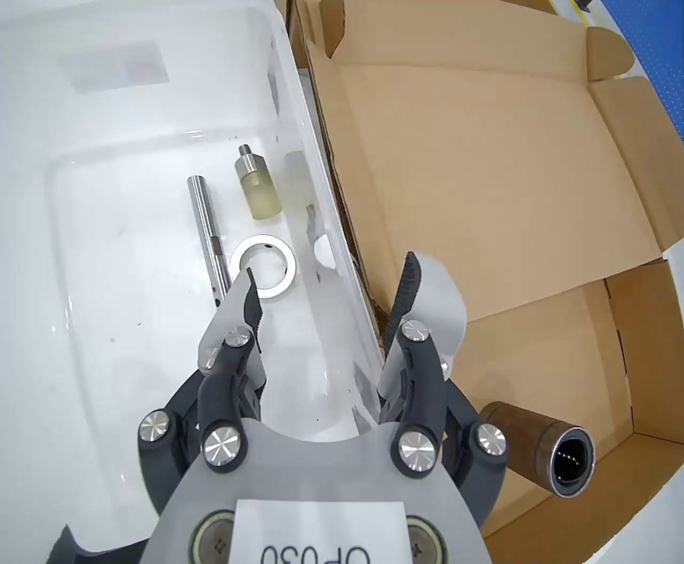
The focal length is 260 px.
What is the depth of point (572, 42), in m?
0.232
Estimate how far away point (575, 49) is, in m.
0.234
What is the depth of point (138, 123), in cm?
20.1
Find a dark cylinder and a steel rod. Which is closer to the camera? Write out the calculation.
Dark cylinder: at (534, 438), depth ~ 18.0 cm
Steel rod: at (204, 225), depth ~ 20.0 cm
Comparison: 18.0 < 20.0
Closer to the camera: dark cylinder
